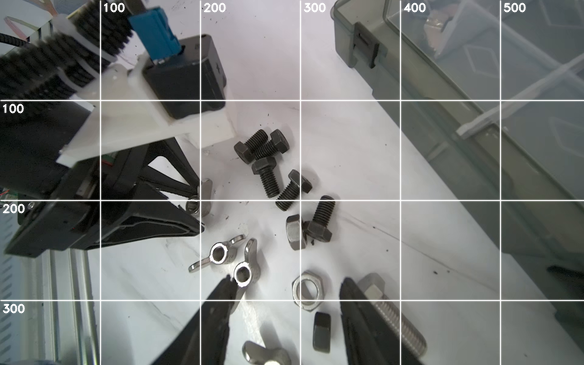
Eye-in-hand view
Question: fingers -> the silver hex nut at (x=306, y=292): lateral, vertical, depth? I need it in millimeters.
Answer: 19 right / 71 down / 47 forward

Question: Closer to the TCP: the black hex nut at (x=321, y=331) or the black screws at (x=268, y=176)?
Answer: black hex nut

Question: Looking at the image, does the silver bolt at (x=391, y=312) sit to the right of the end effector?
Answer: yes

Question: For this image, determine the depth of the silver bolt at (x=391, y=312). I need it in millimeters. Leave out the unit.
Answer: 138

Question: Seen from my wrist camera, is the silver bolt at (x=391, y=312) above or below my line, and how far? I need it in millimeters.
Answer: 54 down

